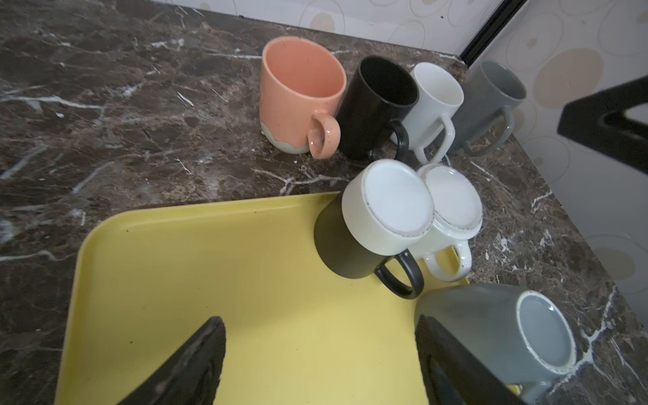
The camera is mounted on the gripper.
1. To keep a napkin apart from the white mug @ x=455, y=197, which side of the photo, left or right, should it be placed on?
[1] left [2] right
1
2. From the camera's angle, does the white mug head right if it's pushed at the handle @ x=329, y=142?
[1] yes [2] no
2
